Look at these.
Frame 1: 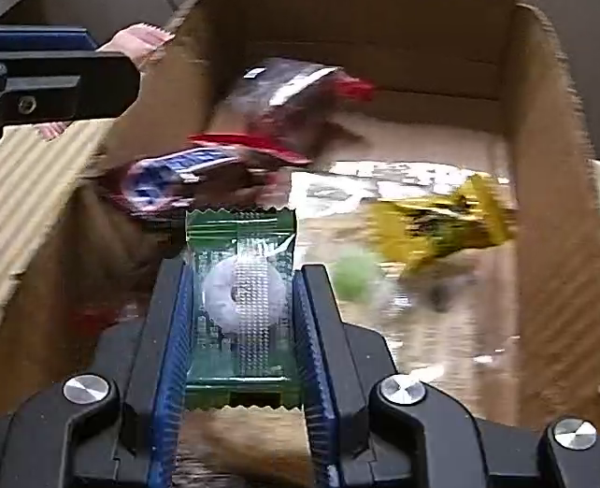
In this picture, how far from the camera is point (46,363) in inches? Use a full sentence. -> The image puts point (46,363) at a depth of 6.8 in.
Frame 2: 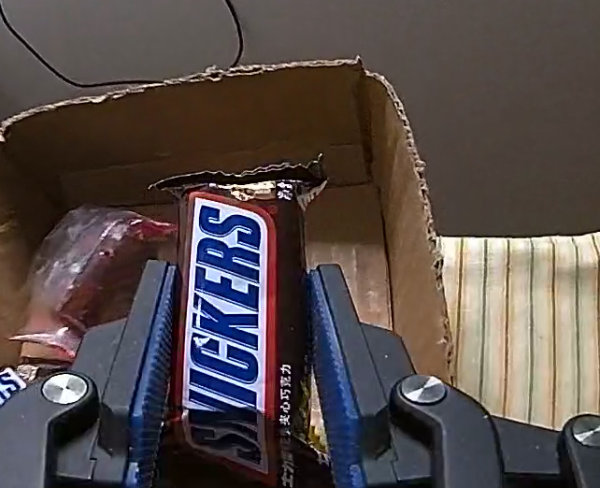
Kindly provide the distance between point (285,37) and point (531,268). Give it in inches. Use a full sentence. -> The direct distance between point (285,37) and point (531,268) works out to 14.4 in.
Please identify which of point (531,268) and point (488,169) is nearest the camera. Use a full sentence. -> Between point (531,268) and point (488,169), the one closer to the camera is point (531,268).
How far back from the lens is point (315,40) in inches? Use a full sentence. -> The depth of point (315,40) is 19.7 in.
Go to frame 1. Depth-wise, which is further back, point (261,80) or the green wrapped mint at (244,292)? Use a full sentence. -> Between point (261,80) and the green wrapped mint at (244,292), the one lying at greater depth is point (261,80).
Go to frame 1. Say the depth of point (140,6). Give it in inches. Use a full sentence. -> The z-distance from the camera to point (140,6) is 25.0 in.
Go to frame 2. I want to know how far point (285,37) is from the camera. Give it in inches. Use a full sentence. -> Measured from the camera, point (285,37) is 19.6 in away.
